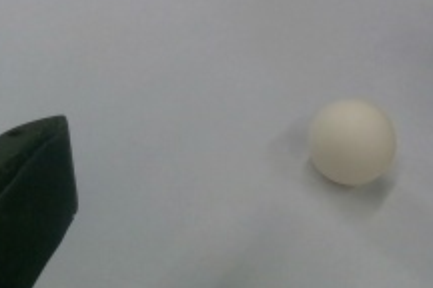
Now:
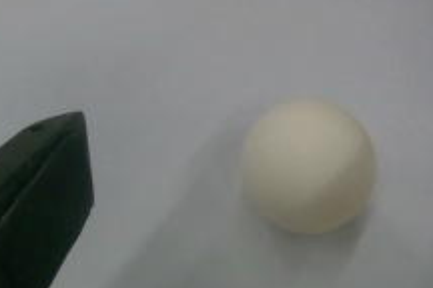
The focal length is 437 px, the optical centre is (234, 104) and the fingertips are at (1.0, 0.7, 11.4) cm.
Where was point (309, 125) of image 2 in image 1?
[355, 112]
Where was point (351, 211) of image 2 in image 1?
[379, 171]
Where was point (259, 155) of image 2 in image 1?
[322, 128]
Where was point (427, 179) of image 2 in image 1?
out of view
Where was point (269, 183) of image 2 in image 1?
[328, 145]
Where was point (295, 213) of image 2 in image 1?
[343, 166]
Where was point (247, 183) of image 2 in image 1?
[312, 147]
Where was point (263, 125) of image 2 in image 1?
[324, 113]
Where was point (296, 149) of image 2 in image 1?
[346, 124]
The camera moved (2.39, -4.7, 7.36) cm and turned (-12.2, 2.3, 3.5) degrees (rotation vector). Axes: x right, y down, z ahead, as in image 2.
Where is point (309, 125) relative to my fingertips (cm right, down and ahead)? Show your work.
In image 1: (355, 112)
Lens distortion: small
Corrected for the turn = (355, 112) rotated by (12.2, -2.3, -3.5) degrees = (336, 11)
Disparity in y = 11 − 125 = -114 px
Pixels from centre = 11 − 104 = -93 px
Depth = (focal length × move down − pixels from centre × move ahead) / disparity = (437 × (-4.7) − (-93) × 7.36) / (-114) = (-2053.9 − (-684.48)) / (-114) = -1369.42 / (-114) = 12.0 cm
Right of the camera = (x − centre x) × depth / focal length = (309 − 234) × 12.0 / 437 = 2.1 cm
Down from the camera = (y − centre y) × depth / focal length = (125 − 104) × 12.0 / 437 = 0.6 cm
From the fingertips = (right, down, depth) − fingertips = (2.1, 0.6, 12.0) − (1.0, 0.7, 11.4) = (1.1, -0.1, 0.6) cm
Between the fingers? maybe
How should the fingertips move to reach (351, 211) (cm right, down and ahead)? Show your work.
In image 1: (379, 171)
Lens distortion: small
Corrected for the turn = (379, 171) rotated by (12.2, -2.3, -3.5) degrees = (360, 69)
Disparity in y = 69 − 211 = -142 px
Pixels from centre = 69 − 104 = -35 px
Depth = (focal length × move down − pixels from centre × move ahead) / disparity = (437 × (-4.7) − (-35) × 7.36) / (-142) = (-2053.9 − (-257.6)) / (-142) = -1796.3 / (-142) = 12.7 cm
Right of the camera = (x − centre x) × depth / focal length = (351 − 234) × 12.7 / 437 = 3.4 cm
Down from the camera = (y − centre y) × depth / focal length = (211 − 104) × 12.7 / 437 = 3.1 cm
From the fingertips = (right, down, depth) − fingertips = (3.4, 3.1, 12.7) − (1.0, 0.7, 11.4) = (2.4, 2.4, 1.3) cm
Between the fingers? no
